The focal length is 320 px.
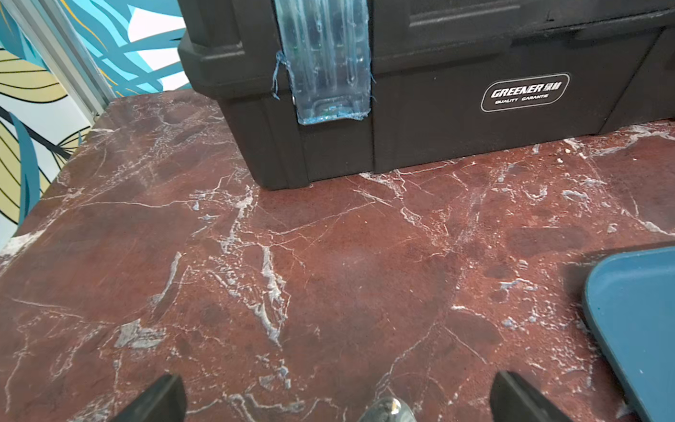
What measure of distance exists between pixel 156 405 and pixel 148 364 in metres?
0.125

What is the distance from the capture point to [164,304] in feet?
0.682

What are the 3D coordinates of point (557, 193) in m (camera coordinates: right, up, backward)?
(0.158, 0.012, -0.231)

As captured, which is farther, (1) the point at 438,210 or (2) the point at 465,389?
(1) the point at 438,210

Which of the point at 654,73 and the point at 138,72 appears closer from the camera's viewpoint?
the point at 654,73

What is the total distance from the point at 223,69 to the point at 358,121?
8.9 cm

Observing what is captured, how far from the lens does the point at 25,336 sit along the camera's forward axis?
204 millimetres

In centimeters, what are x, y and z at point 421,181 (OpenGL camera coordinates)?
(6.6, 2.2, -25.3)

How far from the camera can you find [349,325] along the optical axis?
187 mm

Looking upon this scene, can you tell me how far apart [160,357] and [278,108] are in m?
0.153

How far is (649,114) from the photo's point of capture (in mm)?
256

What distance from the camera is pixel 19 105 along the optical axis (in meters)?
0.335

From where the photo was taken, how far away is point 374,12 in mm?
162

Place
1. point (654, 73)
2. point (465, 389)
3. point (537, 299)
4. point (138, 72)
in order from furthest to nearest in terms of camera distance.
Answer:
point (138, 72) > point (654, 73) > point (537, 299) > point (465, 389)

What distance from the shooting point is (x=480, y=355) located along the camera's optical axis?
0.171 m

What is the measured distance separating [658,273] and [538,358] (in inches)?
3.48

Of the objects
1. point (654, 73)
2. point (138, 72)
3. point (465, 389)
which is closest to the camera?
point (465, 389)

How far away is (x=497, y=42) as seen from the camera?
0.596 ft

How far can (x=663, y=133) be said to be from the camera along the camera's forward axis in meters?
0.258

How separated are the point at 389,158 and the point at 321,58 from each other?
100mm

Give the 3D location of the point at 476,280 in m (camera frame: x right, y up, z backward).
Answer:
(0.084, -0.039, -0.197)

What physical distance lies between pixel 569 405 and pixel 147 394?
7.00 inches
